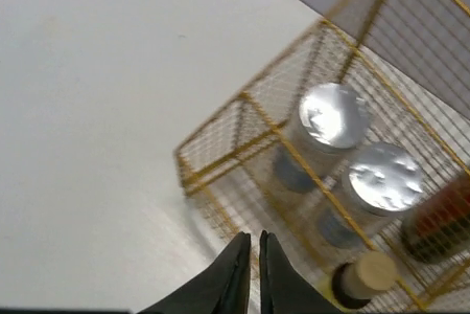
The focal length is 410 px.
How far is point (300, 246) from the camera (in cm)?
46.1
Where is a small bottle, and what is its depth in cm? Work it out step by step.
Location: (357, 282)
Endpoints: (347, 263), (372, 298)
Apparent size = √((372 - 347)² + (298 - 263)²) = 43 px
Physical size ≈ 2.9 cm
Depth = focal length × physical size / apparent size = 410 × 2.9 / 43 = 27.7 cm
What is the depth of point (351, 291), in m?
0.292
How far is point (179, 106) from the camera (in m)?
0.506
